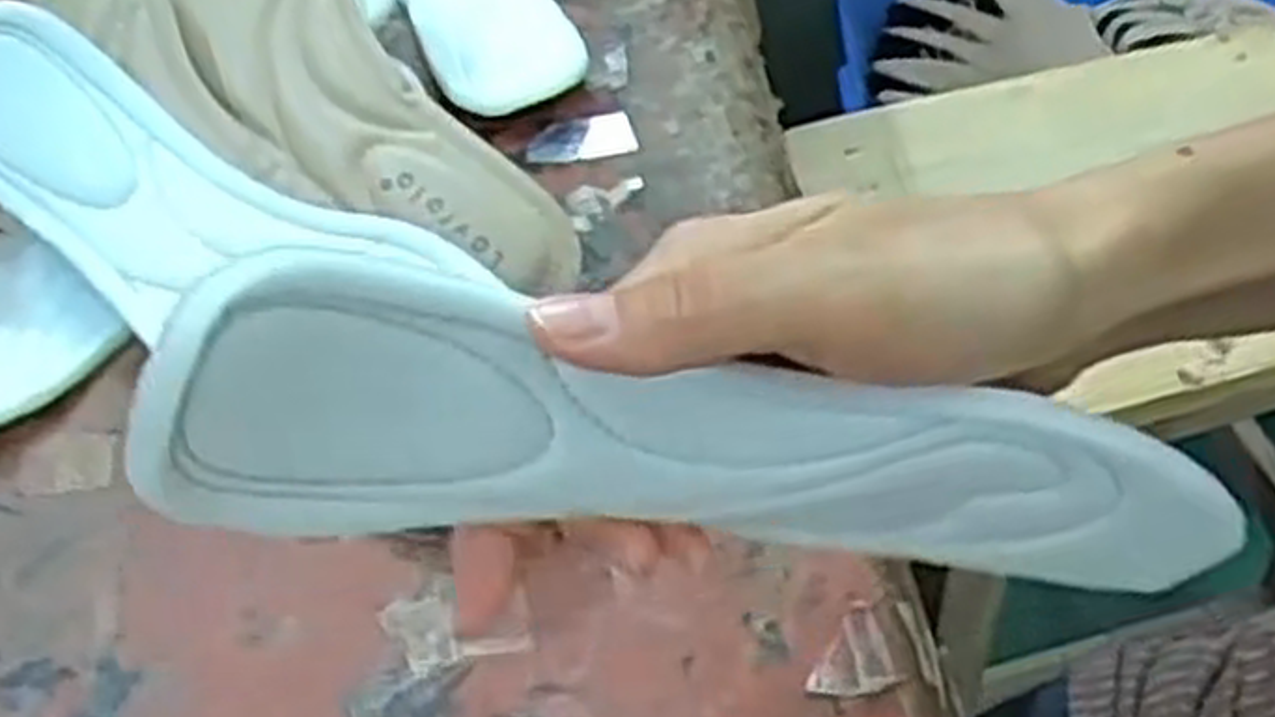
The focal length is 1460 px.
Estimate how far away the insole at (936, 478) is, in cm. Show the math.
Edge pixels: (127, 421), (1236, 500)
True size ≈ 22.5 cm
Size in pixels = √((1236 - 127)² + (500 - 421)²) = 1112 px
Distance from the camera = focal length · true size / size in pixels = 1460 · 22.5 / 1112 = 29.5 cm
